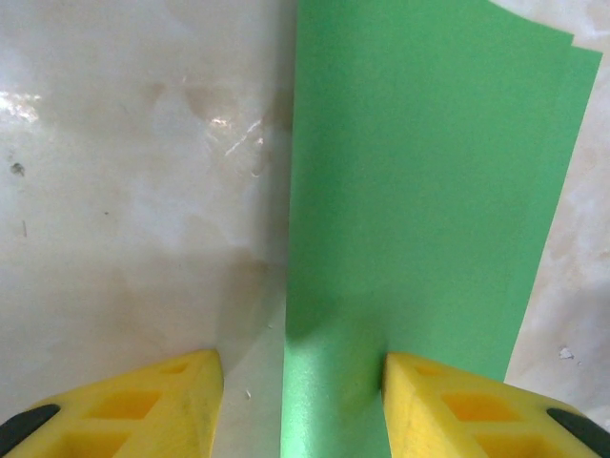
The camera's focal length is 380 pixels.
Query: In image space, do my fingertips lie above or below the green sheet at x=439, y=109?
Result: Below.
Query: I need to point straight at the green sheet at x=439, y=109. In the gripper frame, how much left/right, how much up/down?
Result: Right: 33 mm and up: 59 mm.
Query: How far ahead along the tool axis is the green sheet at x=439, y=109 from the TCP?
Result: 24 mm.
